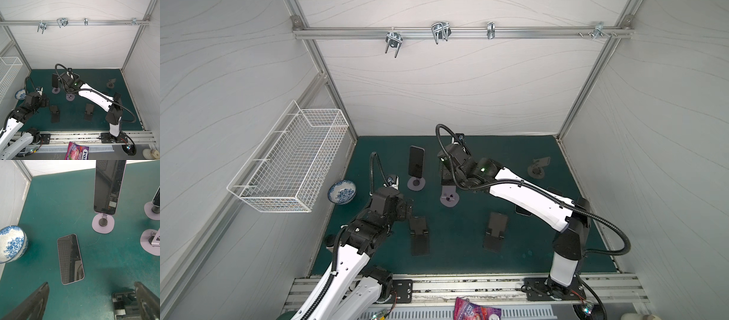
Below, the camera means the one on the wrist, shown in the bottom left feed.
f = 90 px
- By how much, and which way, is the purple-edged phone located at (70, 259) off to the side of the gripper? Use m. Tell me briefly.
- Roughly 0.068 m to the left.
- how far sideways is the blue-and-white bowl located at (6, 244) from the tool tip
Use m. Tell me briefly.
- 0.304 m to the left, roughly.
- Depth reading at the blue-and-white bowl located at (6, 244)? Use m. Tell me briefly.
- Estimated at 0.320 m.
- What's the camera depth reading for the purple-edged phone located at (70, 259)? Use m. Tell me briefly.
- Maybe 0.290 m.
